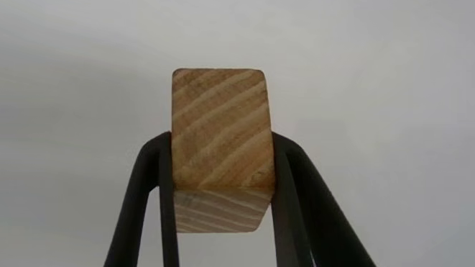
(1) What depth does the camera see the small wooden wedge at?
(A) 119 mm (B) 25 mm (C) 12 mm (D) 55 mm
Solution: (A)
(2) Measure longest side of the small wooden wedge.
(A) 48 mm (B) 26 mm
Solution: (A)
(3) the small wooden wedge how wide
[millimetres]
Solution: 26 mm
